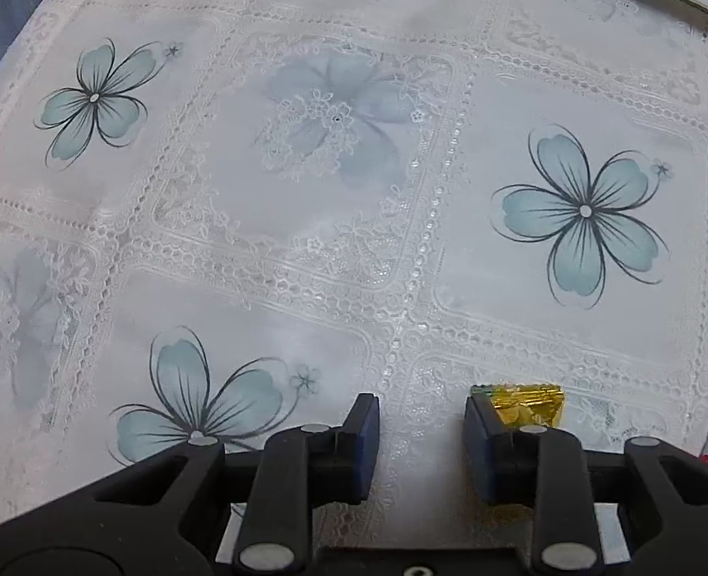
1. What's the camera's distance to the spot at 475,326? In meters, please. Answer in a sentence.
The camera is 0.191 m from the spot at 475,326.
2. Estimate how far from the lens the spot at 303,503 is. In meters, please. Tell me briefly.
About 0.077 m.
3. Does the spot at 37,93 or the spot at 199,320 sit farther from the camera? Tell me briefly.
the spot at 37,93
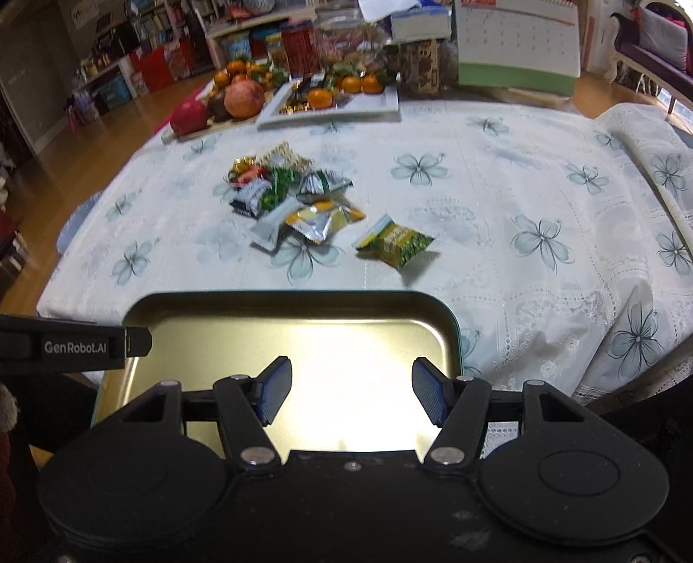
4. What's the camera's distance to the spot at 131,270? In meters, please. Answer in a sentence.
The camera is 0.352 m from the spot at 131,270.
5. Estimate how far from the lens the spot at 542,260 is. In meters, please. Tell me briefly.
About 0.275 m.
6. Does the spot at 618,365 or the spot at 442,168 sit farther from the camera? Tell me briefly.
the spot at 442,168
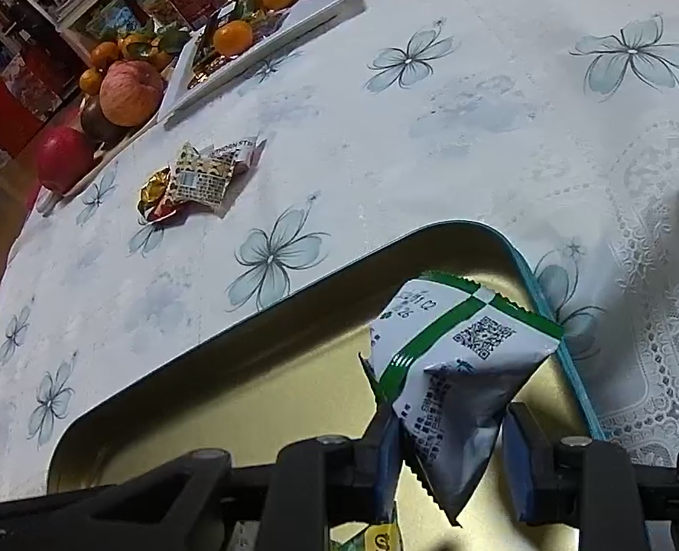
7. What's the camera's distance to the spot at 589,160? In meters, please. Answer in a sentence.
The camera is 0.257 m from the spot at 589,160.
8. Estimate how far from the lens the spot at 220,458 is. In meters, please. Tell me briefly.
About 0.092 m.
9. Does the spot at 538,95 or the spot at 470,433 sit farther from the camera? Tell me briefly.
the spot at 538,95
